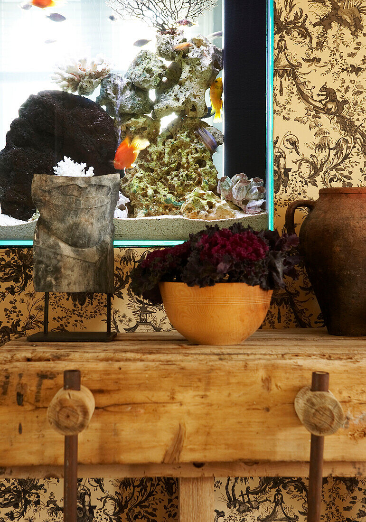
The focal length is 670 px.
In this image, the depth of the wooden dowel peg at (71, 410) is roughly 1.40 m.
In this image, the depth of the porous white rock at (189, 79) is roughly 1.95 m.
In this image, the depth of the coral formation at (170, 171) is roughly 1.96 m.
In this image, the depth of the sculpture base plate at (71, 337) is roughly 1.72 m.
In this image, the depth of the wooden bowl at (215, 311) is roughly 1.58 m.
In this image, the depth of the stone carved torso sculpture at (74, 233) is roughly 1.69 m.
